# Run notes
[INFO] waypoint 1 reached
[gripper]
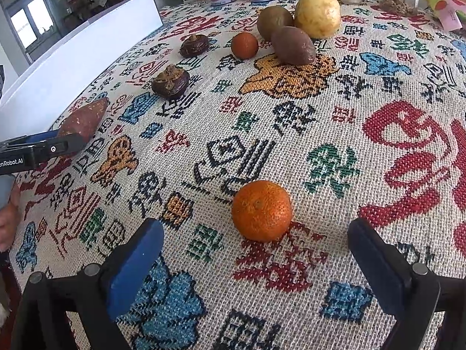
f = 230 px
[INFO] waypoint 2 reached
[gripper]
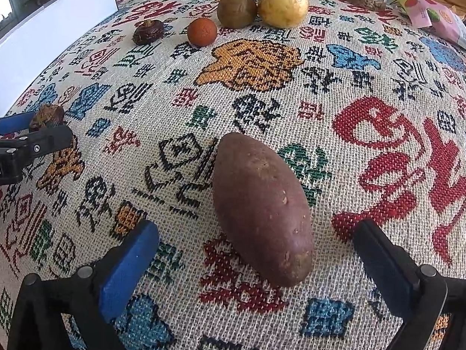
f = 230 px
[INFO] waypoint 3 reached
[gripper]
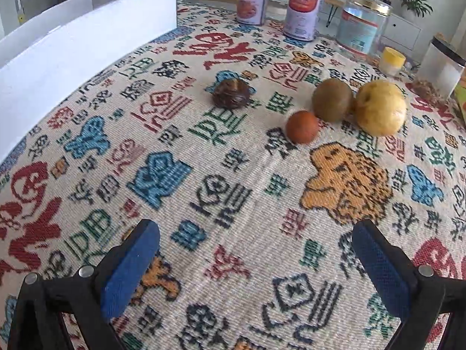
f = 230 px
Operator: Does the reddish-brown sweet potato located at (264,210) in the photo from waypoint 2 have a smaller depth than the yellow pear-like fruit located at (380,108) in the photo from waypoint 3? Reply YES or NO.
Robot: YES.
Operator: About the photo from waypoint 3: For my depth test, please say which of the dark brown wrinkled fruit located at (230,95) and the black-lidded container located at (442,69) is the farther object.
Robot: black-lidded container
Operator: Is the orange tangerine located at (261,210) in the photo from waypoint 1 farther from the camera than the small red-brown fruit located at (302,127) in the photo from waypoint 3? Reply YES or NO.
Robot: NO.
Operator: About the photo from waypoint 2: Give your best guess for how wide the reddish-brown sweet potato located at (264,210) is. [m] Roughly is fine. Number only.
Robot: 0.04
